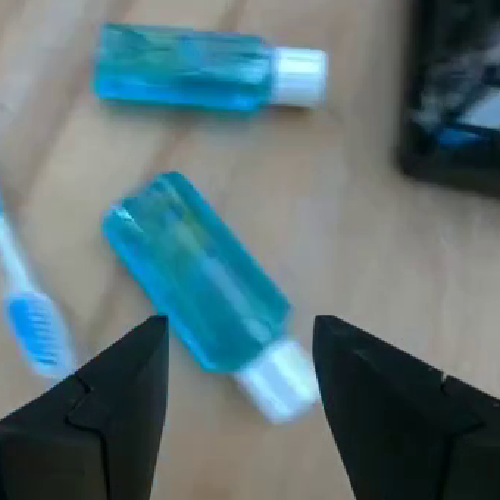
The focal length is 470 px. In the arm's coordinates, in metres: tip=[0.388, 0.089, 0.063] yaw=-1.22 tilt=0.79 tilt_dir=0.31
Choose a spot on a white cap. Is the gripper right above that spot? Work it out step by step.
White cap: pixel (275, 377)
Spot straight below the gripper: (222, 369)
Gap right in the picture: about 0.017 m
Gap up in the picture: about -0.003 m
Picture right, in the arm's axes = (cos(yaw), sin(yaw)) = (cos(-1.22), sin(-1.22)) = (0.344, -0.939)
Picture up, in the arm's axes = (-sin(yaw), cos(yaw)) = (0.939, 0.344)
Move = gap right * picture right + gap up * picture up = 0.017 * (0.344, -0.939) + (-0.003) * (0.939, 0.344) = (0.003, -0.017) m
Target = tip + move = (0.388, 0.089) + (0.003, -0.017) = (0.391, 0.072) m
Length of the move = sqrt(0.003^2 + (-0.017)^2) = 0.017 m
Lined up (within 0.02 m)? 0.017 < 0.02, so yes
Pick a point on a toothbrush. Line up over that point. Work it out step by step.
Toothbrush: pixel (34, 316)
Spot straight below the gripper: (222, 369)
Gap right in the picture: about -0.061 m
Gap up in the picture: about 0.016 m
Picture right, in the arm's axes = (cos(yaw), sin(yaw)) = (cos(-1.22), sin(-1.22)) = (0.344, -0.939)
Picture up, in the arm's axes = (-sin(yaw), cos(yaw)) = (0.939, 0.344)
Move = gap right * picture right + gap up * picture up = -0.061 * (0.344, -0.939) + 0.016 * (0.939, 0.344) = (-0.006, 0.063) m
Target = tip + move = (0.388, 0.089) + (-0.006, 0.063) = (0.382, 0.152) m
Length of the move = sqrt((-0.006)^2 + 0.063^2) = 0.063 m
Lined up to begin with (within 0.02 m)? 0.063 >= 0.02, so no
